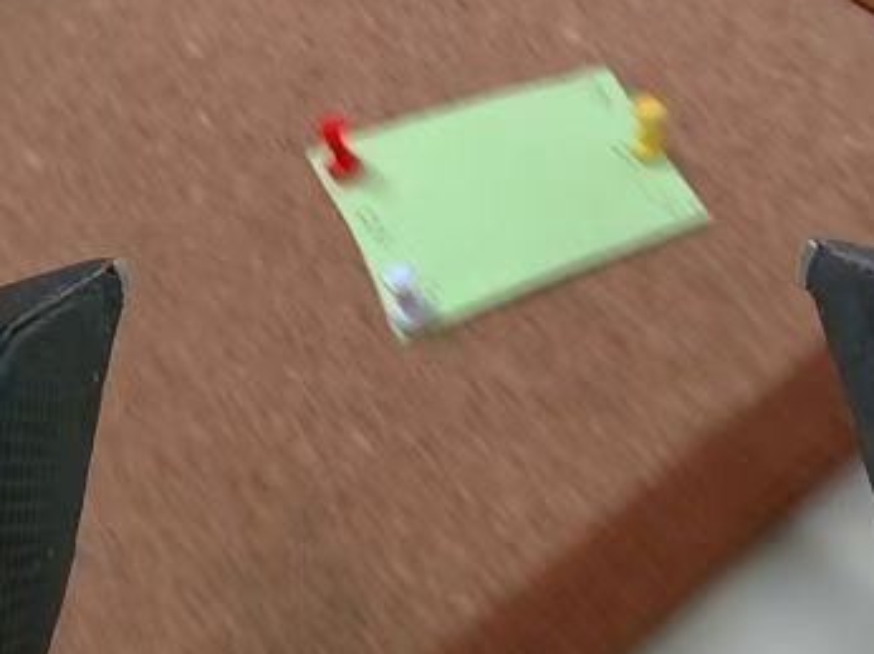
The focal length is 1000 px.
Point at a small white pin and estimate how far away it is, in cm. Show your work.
Pixel: (410, 306)
Endpoints: (390, 266), (420, 332)
Size in pixels = sqrt((420 - 390)^2 + (332 - 266)^2) = 72 px
True size: about 1.5 cm
Depth = focal length * true size / size in pixels = 1000 * 1.5 / 72 = 20.8 cm
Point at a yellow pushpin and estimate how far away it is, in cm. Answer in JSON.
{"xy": [650, 114], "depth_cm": 21.6}
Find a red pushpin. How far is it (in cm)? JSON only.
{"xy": [342, 160], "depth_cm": 21.9}
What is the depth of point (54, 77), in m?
0.250
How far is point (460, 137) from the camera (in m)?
0.228
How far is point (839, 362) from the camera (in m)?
0.099
